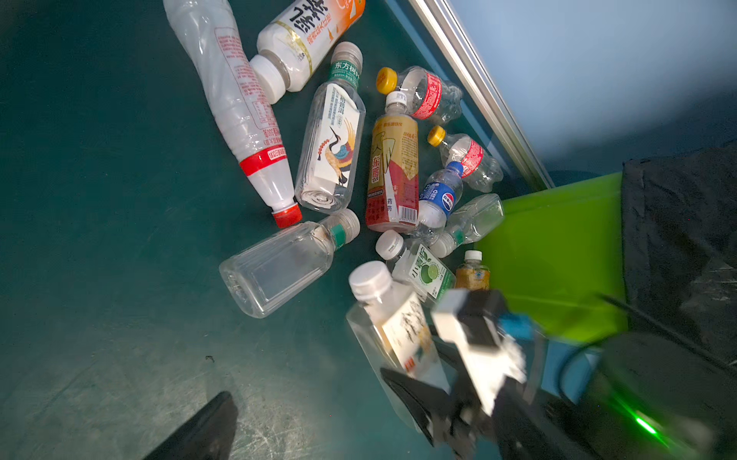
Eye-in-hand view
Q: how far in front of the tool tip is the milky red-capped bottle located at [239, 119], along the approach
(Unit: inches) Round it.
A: 8 inches
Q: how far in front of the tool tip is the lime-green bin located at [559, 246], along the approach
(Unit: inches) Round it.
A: 12 inches
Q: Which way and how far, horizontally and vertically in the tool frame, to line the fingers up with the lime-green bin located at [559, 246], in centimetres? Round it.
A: 31 centimetres to the right; 9 centimetres down
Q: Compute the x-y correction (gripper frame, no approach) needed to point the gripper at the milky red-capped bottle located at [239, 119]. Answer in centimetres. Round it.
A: 11 centimetres to the left; 8 centimetres up
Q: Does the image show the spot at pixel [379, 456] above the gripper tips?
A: no
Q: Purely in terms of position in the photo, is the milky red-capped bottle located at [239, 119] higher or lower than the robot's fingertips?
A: higher
